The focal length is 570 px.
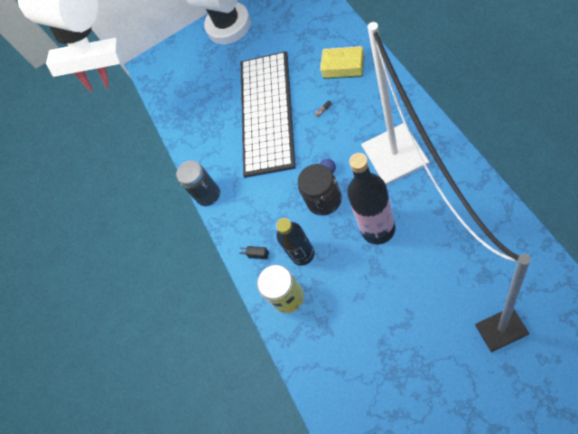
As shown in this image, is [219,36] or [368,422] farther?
[219,36]

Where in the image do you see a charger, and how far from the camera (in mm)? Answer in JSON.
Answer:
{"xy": [256, 252], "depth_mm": 1268}

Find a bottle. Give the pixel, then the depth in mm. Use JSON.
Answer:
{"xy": [294, 241], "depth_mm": 1150}

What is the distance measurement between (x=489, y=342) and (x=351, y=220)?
0.384m

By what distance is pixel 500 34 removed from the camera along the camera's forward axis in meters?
2.196

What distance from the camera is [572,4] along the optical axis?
2171mm

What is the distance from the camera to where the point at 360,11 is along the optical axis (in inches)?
95.44

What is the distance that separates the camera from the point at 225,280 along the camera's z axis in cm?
206.1

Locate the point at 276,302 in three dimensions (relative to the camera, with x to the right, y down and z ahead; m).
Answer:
(-0.025, 0.172, 1.141)

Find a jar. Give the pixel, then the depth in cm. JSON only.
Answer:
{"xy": [198, 183], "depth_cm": 129.0}

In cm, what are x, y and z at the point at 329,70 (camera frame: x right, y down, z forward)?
(10.1, -36.5, 142.0)

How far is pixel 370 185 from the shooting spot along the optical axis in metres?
1.036

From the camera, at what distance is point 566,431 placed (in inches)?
39.32

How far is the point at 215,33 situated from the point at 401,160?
661 millimetres

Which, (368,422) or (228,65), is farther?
(228,65)

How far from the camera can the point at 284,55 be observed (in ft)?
4.927

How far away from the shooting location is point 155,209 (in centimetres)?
227.0

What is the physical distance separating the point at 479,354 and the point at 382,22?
167.4cm

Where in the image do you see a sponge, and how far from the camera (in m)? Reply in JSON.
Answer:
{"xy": [342, 62], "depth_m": 1.411}

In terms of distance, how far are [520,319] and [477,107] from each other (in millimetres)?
1202

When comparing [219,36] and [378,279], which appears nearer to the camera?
[378,279]
